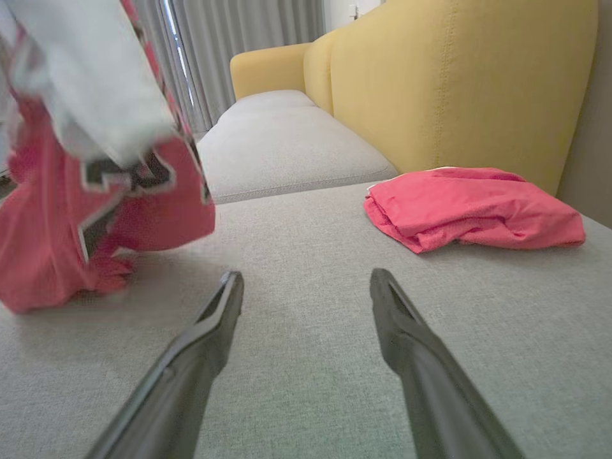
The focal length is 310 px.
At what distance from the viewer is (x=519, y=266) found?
263mm

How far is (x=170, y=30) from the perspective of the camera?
318.0 cm

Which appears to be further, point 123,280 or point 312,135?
point 312,135

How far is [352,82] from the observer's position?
3.688ft

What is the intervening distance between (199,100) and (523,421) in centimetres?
384.2

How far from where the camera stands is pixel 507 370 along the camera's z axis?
0.18 metres

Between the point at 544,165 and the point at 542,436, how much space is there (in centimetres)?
63.2

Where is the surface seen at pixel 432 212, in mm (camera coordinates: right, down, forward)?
(118, -15, 297)

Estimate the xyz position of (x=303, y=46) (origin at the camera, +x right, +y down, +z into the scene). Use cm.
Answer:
(-1.9, -145.7, 261.2)

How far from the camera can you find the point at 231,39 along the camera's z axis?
3257 millimetres

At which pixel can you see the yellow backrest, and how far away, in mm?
(454,82), 554 mm

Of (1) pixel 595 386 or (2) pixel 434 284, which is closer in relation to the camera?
(1) pixel 595 386

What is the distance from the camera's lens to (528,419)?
15.7cm

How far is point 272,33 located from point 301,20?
31.6 cm

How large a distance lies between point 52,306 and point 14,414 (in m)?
0.11

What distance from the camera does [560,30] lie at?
0.52 meters

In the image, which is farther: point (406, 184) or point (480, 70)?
point (480, 70)

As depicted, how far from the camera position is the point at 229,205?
0.47 meters
